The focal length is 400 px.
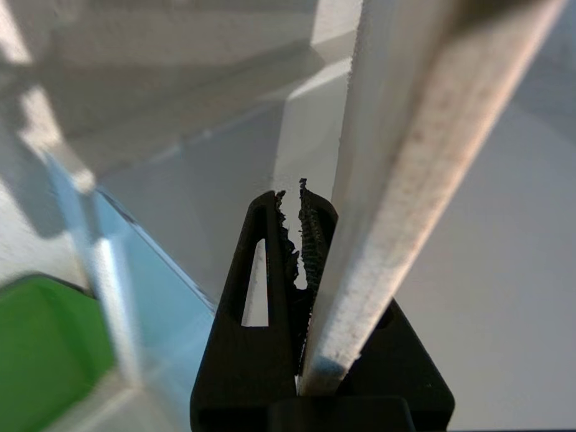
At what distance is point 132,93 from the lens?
0.985 feet

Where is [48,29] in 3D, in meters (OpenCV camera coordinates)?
(-0.142, -0.111, 0.224)

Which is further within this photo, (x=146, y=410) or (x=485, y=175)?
(x=146, y=410)

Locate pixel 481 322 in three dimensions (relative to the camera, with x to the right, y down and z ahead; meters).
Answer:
(0.125, 0.069, 0.268)

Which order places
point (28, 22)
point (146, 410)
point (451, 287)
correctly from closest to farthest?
point (28, 22) < point (451, 287) < point (146, 410)

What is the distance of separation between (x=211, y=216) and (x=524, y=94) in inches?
16.17

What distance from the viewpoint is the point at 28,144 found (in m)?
0.26

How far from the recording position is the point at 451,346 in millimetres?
252

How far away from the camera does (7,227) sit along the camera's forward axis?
0.28 metres

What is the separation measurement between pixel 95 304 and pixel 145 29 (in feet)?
0.88

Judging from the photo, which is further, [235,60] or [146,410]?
[146,410]

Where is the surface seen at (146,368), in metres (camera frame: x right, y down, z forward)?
(-0.185, 0.199, 0.501)

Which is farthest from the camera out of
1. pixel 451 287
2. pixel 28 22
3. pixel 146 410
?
pixel 146 410

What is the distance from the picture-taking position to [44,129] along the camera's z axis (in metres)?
0.26

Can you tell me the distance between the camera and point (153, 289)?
0.31 meters

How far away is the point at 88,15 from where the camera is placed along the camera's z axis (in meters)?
0.24

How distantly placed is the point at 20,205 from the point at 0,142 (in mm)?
59

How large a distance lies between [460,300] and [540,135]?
0.26 metres

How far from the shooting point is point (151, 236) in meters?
0.26

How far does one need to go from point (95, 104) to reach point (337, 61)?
258mm

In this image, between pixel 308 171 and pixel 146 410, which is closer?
pixel 308 171

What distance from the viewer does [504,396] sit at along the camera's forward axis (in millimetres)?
239
